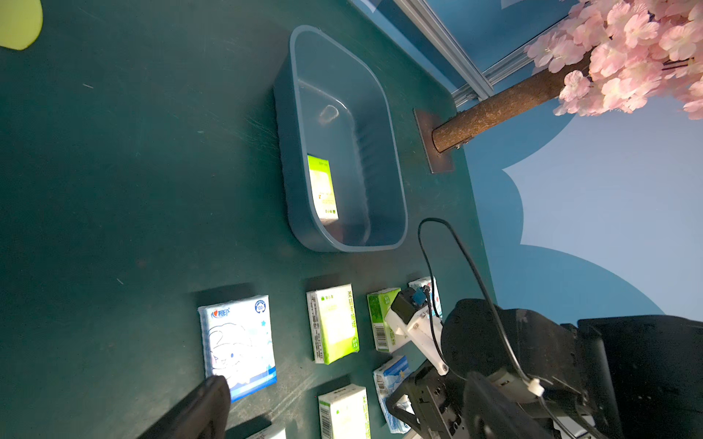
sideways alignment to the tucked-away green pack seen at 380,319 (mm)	right 44
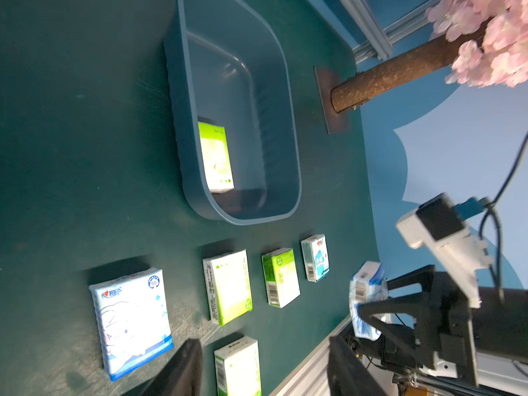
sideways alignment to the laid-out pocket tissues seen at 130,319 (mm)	left 113
